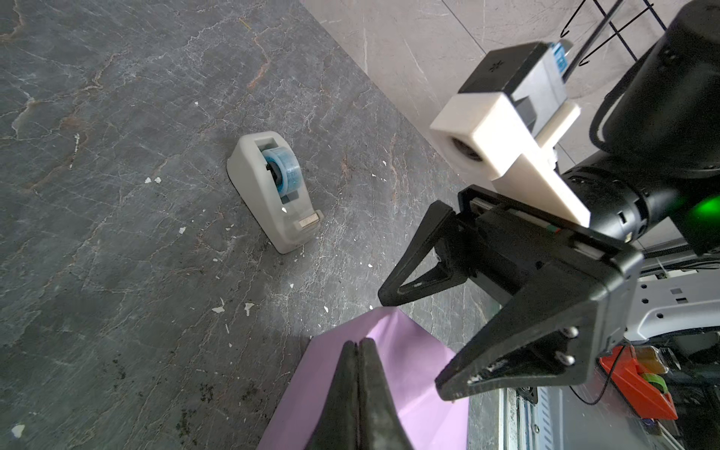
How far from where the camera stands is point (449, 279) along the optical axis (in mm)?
192

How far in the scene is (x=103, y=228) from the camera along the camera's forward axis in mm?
199

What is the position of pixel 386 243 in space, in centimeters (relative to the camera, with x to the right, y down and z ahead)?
(4.0, 4.1, 37.2)

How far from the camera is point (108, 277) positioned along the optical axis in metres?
0.19

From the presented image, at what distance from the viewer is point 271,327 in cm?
23.7

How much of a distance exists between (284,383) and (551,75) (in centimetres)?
26.9

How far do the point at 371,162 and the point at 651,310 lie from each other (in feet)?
1.35

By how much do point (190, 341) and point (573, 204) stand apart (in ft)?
0.89

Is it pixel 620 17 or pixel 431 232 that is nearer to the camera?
pixel 431 232

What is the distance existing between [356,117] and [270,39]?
0.18 m

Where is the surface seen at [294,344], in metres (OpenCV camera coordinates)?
(-0.063, 0.118, 0.242)

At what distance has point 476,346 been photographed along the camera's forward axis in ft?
0.38

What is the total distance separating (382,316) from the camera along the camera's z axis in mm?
155

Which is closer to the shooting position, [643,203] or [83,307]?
[643,203]

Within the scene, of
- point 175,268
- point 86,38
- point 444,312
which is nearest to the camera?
point 175,268

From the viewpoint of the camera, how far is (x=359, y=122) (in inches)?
18.25

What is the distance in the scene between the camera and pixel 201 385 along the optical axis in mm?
193
